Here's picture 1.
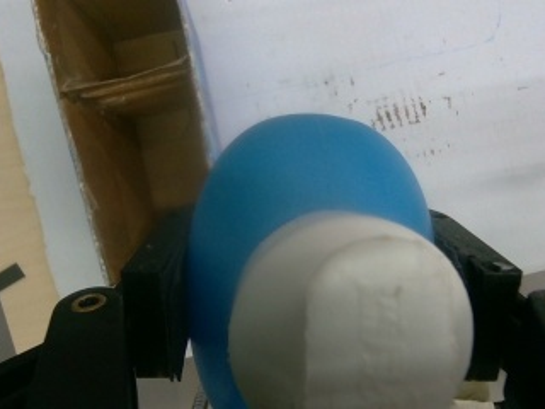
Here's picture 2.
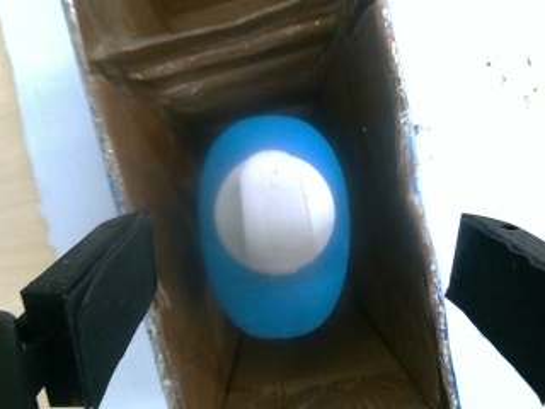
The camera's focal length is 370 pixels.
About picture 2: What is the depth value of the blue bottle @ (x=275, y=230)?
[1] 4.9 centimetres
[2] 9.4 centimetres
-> 2
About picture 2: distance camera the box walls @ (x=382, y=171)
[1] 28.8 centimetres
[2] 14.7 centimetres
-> 2
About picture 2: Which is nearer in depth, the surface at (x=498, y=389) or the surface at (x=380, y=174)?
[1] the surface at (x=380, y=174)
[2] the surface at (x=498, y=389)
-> 1
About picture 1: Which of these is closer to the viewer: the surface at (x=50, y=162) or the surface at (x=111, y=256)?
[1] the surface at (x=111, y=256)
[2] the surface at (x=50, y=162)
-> 1
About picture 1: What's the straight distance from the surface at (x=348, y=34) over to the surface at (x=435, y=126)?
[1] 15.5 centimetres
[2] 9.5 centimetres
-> 1
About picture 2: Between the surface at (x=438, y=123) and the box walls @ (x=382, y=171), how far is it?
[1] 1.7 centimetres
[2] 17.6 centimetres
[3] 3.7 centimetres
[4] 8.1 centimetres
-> 2
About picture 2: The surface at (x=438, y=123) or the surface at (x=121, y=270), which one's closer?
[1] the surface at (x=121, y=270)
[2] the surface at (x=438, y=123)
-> 1
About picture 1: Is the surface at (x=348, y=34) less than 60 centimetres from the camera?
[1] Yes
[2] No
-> 1
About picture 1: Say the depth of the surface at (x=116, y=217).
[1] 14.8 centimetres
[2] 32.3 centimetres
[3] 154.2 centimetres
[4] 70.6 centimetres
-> 2
